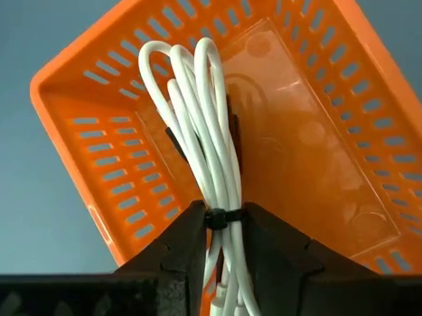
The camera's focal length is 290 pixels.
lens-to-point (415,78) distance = 16.5cm
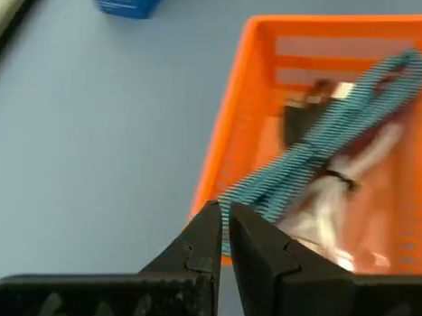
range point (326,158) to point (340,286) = 15.6cm
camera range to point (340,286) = 3.8cm
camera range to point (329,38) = 19.2cm
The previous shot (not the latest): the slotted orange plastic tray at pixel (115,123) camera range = 15.0cm
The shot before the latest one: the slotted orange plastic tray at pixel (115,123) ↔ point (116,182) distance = 3.5cm
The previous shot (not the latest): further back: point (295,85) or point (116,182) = point (295,85)
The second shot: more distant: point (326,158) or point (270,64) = point (270,64)
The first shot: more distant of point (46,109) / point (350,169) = point (350,169)
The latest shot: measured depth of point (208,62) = 28.0cm
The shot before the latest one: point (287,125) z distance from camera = 16.5cm
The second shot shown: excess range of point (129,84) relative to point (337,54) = 8.4cm
